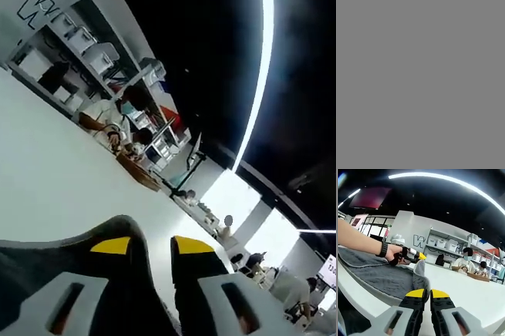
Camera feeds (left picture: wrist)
For this photo, is the white bench at (17,165) or the bright light strip at (263,73) closer to the camera? Return JSON.

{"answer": "white bench"}

Where along the depth axis is the spot at (225,189), counting from the camera, in m? Return JSON.

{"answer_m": 5.59}

How long would a straight line from the seated person at (113,119) to the white bench at (17,165) be, in m? Return JSON.

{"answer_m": 1.29}

Give the depth of the spot at (110,137) relative to the camera. (in m) Return JSON.

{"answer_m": 1.07}

How far off is the seated person at (113,119) from whoever took this picture, in m? Return JSON.

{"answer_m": 1.33}

